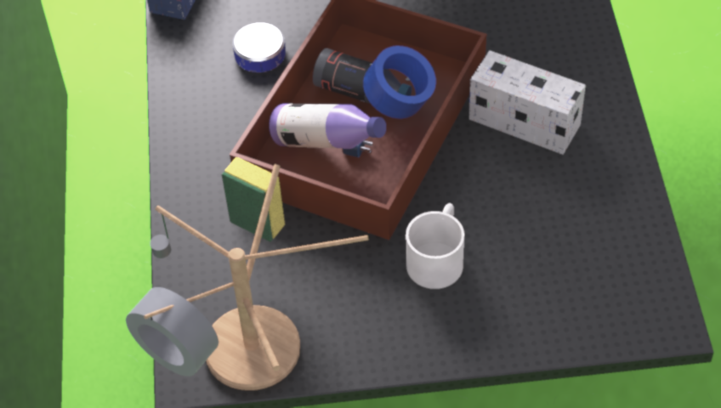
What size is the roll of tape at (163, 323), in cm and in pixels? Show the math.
Real size ≈ 11.3 cm
Edge pixels: (139, 301), (205, 361)
Size in the image = √((205 - 139)² + (361 - 301)²) = 89 px
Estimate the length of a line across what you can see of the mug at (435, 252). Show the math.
Real size ≈ 11.0 cm
Edge pixels: (435, 212), (435, 288)
Size in the image = 288 - 212 = 76 px
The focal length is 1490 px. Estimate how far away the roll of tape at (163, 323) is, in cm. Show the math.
Distance = focal length · real size / size in the image = 1490 · 11.3 / 89 = 189.2 cm
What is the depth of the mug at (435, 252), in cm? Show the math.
Distance = focal length · real size / size in the image = 1490 · 11.0 / 76 = 215.7 cm
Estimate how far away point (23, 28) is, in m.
2.79
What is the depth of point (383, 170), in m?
2.29
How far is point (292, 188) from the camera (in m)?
2.22
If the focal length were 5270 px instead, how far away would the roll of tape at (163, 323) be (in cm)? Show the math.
Distance = focal length · real size / size in the image = 5270 · 11.3 / 89 = 669.1 cm
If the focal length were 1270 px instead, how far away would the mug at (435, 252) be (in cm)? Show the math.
Distance = focal length · real size / size in the image = 1270 · 11.0 / 76 = 183.8 cm
